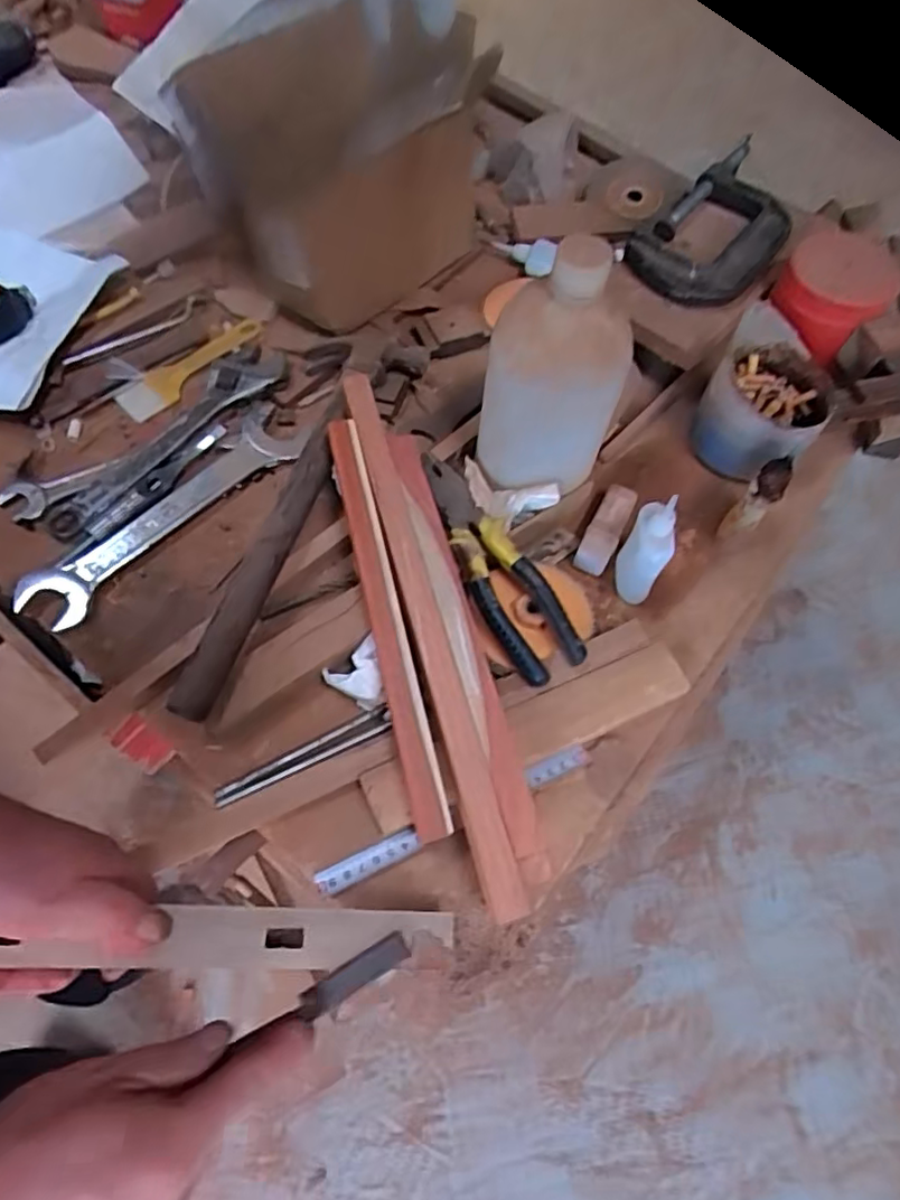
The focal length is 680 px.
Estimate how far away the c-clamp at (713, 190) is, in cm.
64.7
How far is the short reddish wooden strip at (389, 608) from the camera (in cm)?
45.7
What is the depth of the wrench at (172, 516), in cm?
53.2
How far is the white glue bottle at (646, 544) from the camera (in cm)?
50.0
